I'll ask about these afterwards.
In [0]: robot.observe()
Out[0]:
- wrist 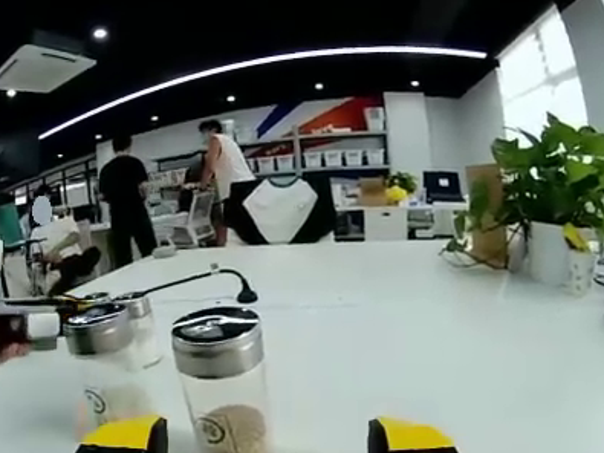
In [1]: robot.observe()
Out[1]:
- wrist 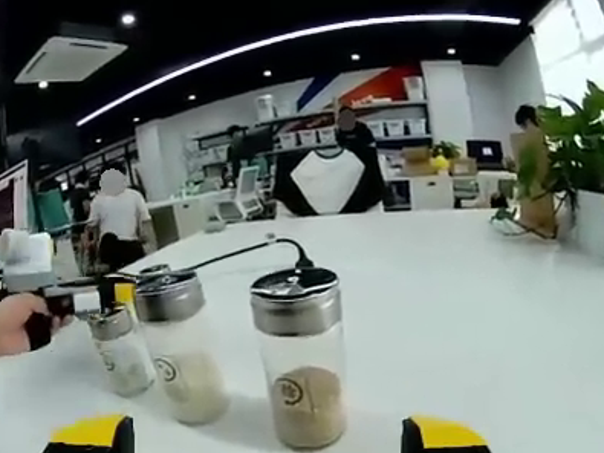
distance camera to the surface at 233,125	5306 mm.
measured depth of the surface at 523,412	178 mm.
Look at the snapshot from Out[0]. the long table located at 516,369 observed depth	275 mm.
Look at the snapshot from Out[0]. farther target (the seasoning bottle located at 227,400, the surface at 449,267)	The surface at 449,267.
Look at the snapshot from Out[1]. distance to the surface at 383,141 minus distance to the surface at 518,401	4400 mm.
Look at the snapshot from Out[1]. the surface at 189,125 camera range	5527 mm.
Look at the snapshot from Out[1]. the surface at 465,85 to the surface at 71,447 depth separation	4153 mm.
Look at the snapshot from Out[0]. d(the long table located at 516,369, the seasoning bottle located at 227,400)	312 mm.
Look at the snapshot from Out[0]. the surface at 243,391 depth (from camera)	161 mm.
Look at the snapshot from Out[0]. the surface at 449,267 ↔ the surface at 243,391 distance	680 mm.
